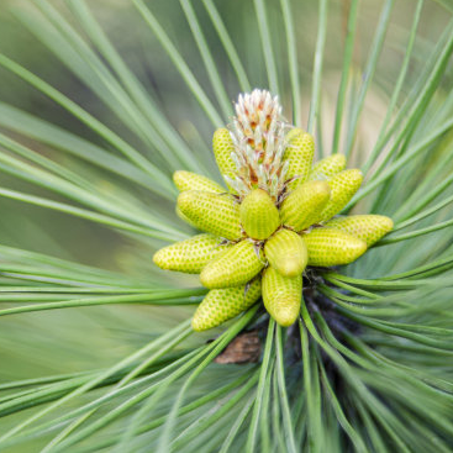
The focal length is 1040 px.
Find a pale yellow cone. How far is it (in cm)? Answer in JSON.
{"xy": [190, 253], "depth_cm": 24.8}
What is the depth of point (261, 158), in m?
0.248
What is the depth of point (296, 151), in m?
0.254
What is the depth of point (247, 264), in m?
0.240
